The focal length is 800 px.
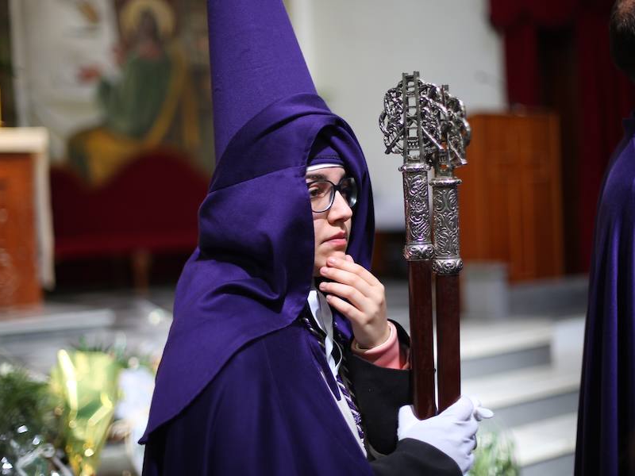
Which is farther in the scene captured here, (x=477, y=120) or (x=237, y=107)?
(x=477, y=120)

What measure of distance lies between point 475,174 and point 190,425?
5431mm

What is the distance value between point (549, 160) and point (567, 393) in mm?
3215

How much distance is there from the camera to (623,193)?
1784mm

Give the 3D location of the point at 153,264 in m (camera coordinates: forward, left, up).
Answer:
(9.37, 1.92, -0.31)

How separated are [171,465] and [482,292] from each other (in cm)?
497

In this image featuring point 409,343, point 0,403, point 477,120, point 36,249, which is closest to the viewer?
point 409,343

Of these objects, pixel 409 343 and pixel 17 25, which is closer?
pixel 409 343

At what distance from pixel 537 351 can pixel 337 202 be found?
13.1ft

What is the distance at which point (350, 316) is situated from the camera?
1569 mm

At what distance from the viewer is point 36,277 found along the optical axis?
17.9 ft

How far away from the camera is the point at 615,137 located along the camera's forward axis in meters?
8.28

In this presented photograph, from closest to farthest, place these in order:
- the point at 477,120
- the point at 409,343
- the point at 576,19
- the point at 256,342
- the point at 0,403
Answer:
the point at 256,342 < the point at 409,343 < the point at 0,403 < the point at 477,120 < the point at 576,19

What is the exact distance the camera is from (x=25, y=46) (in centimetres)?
852

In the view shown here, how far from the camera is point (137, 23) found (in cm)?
927

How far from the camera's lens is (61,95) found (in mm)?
8732

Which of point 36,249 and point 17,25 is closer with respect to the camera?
point 36,249

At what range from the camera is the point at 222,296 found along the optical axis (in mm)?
1505

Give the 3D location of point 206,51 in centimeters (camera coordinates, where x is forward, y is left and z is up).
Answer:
(965, 133, 224)

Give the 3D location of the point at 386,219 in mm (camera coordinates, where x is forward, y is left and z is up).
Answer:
(8483, -736, 198)

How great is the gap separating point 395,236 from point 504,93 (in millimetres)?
1989

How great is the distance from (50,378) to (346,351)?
1.48 m

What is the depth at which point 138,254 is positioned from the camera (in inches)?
325
